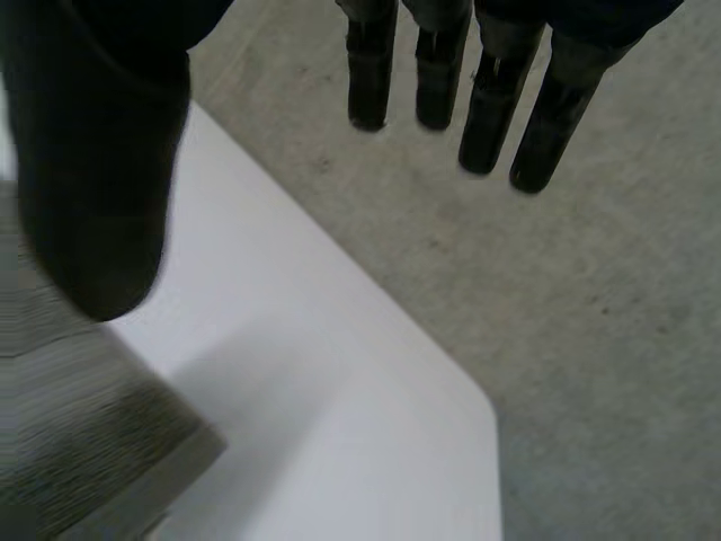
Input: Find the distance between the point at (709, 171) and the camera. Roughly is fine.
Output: 53cm
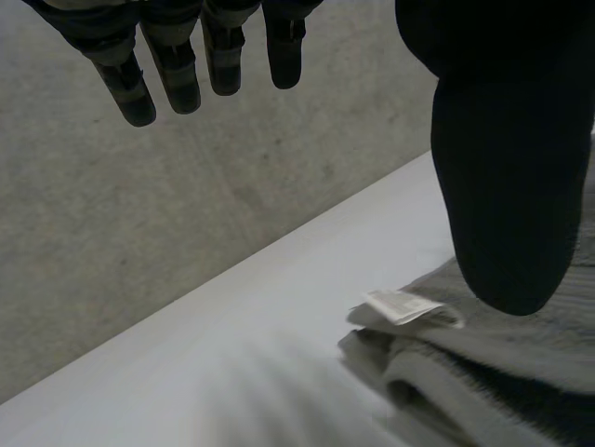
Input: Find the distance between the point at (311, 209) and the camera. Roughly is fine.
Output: 74cm
